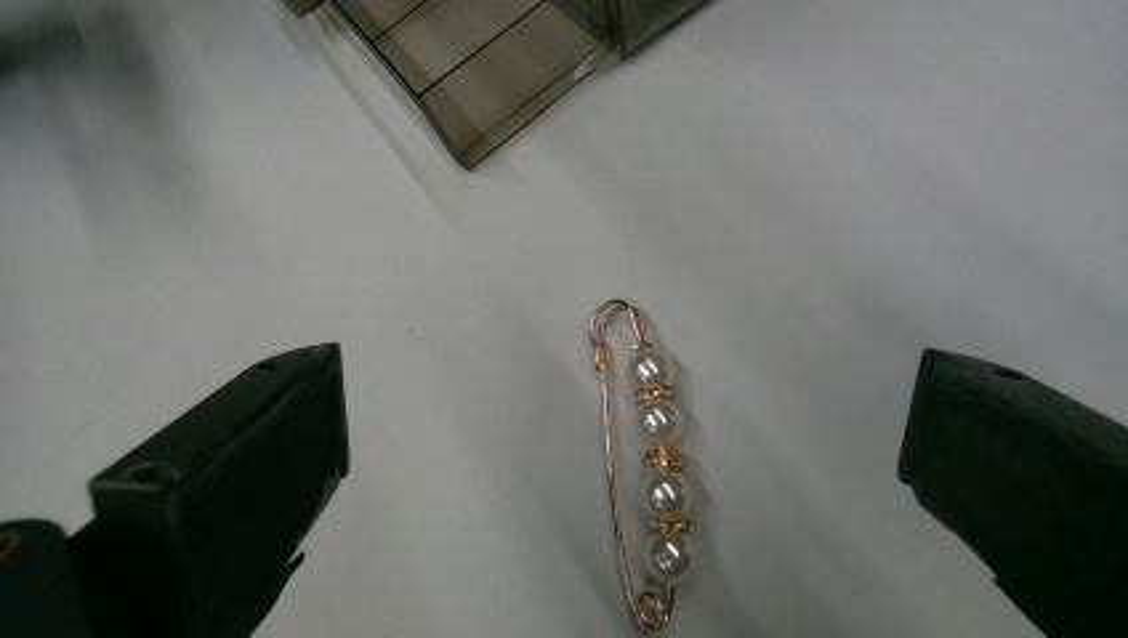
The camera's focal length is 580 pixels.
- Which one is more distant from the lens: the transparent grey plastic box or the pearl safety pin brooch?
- Of the transparent grey plastic box and the pearl safety pin brooch, the one with the larger depth is the transparent grey plastic box.
